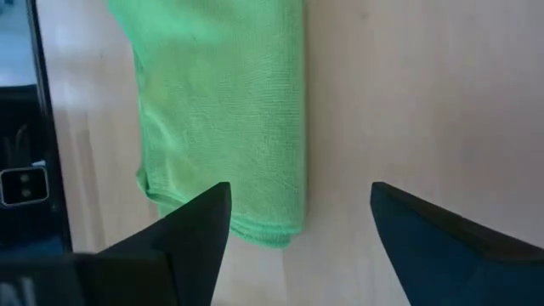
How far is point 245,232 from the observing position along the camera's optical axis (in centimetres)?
18.1

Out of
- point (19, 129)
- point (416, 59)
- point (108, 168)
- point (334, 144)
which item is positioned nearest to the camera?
point (416, 59)

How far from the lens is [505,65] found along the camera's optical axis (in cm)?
11.0

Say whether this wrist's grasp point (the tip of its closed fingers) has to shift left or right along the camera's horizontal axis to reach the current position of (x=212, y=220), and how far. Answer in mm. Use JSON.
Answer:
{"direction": "left", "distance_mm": 29}

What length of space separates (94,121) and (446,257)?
1.087ft

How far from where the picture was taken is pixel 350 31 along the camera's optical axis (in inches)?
5.57

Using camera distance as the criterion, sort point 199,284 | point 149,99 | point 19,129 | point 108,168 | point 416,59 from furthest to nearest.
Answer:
point 19,129 > point 108,168 > point 149,99 > point 416,59 > point 199,284

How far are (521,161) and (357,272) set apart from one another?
0.092m

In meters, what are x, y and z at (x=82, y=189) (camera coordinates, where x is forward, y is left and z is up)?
(0.325, 0.224, -0.044)

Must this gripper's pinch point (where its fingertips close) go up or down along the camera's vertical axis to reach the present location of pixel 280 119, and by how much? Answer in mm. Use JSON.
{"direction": "up", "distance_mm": 38}

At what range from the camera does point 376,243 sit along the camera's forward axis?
0.474ft

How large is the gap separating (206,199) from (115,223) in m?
0.255

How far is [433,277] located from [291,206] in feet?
0.302

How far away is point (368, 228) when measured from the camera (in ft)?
0.479

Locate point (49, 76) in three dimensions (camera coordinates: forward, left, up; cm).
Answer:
(34.7, 28.2, 9.8)

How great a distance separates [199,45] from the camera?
0.617ft

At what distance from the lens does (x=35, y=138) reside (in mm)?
354

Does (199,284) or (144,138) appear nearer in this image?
(199,284)

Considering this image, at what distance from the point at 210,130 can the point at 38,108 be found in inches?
12.80

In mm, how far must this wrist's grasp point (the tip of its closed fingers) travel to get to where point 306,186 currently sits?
53

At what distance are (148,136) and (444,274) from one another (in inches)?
8.54

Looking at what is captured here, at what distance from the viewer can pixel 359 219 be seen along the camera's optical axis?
14.8 cm

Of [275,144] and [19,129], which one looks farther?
[19,129]

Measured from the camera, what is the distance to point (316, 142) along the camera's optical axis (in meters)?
0.158

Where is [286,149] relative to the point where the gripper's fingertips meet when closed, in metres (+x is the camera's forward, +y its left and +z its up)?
(0.048, 0.001, 0.021)

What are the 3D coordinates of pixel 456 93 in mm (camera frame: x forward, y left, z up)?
(120, -81, 26)

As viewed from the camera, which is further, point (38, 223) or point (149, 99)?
point (38, 223)
